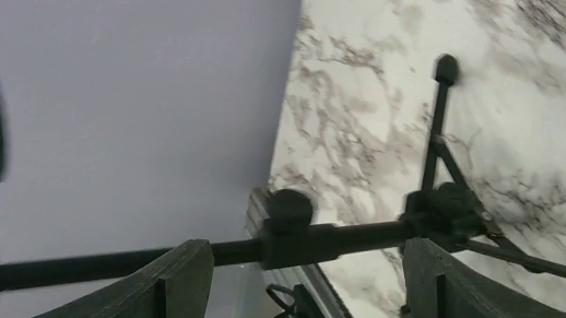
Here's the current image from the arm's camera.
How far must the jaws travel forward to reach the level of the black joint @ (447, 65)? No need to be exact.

Roughly 173 mm.

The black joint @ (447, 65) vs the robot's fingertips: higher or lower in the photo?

Higher.

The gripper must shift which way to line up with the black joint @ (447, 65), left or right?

Right.

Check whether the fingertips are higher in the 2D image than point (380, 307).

Yes.

